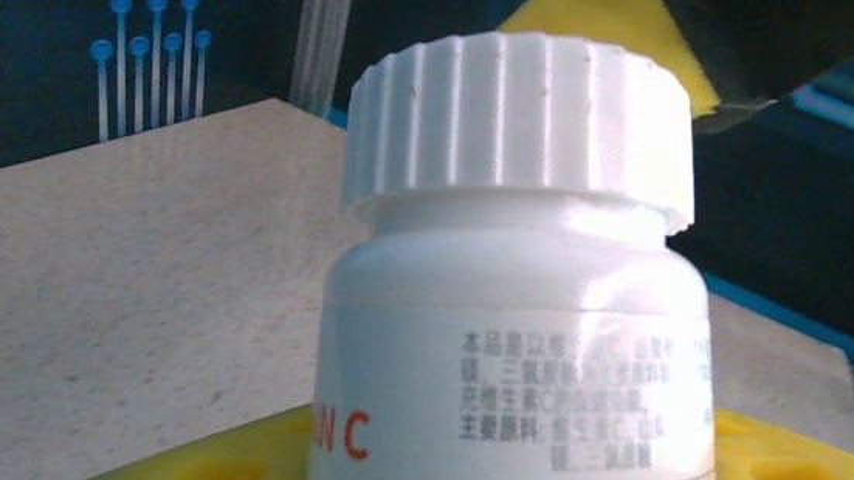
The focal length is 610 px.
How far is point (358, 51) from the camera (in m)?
0.757
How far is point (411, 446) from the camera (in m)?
0.051
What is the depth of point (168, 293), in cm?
40.3
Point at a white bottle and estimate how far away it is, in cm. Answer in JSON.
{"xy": [515, 397], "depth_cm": 5.1}
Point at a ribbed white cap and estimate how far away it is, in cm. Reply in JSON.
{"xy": [529, 110], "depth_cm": 5.5}
